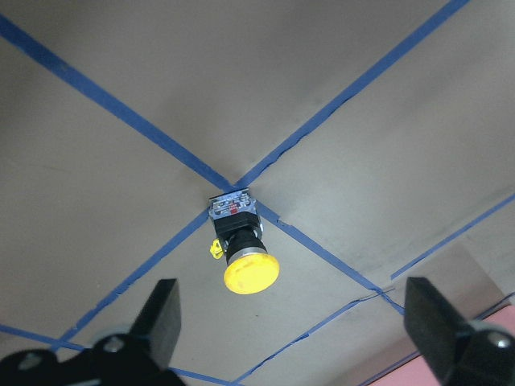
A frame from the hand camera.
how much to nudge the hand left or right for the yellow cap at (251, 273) 0.021 m left
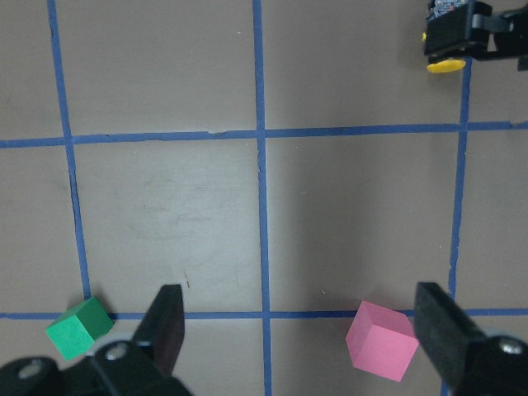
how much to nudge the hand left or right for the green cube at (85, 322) 0.246 m left
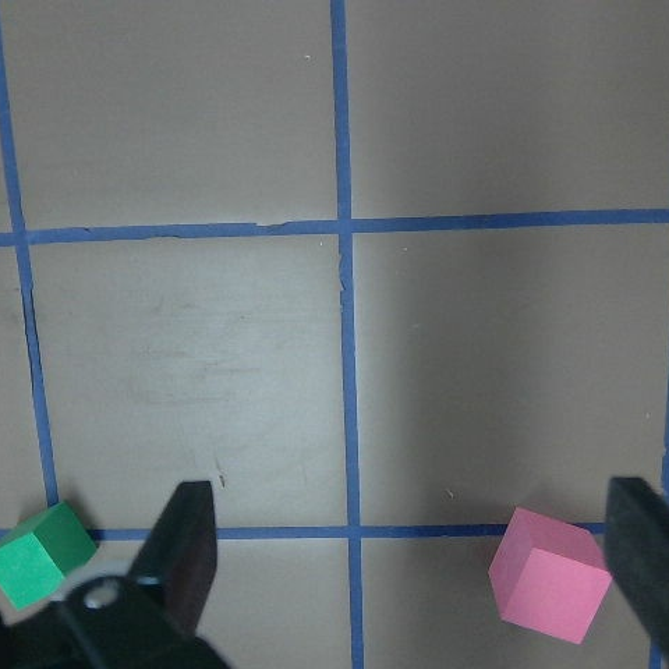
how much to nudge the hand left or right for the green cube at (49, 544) 0.247 m left
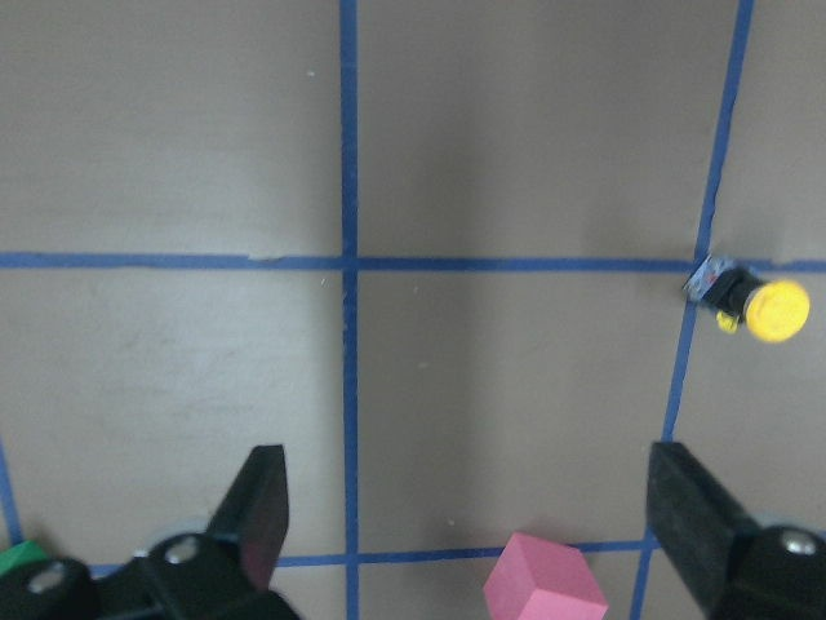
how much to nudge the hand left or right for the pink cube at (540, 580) 0.066 m right
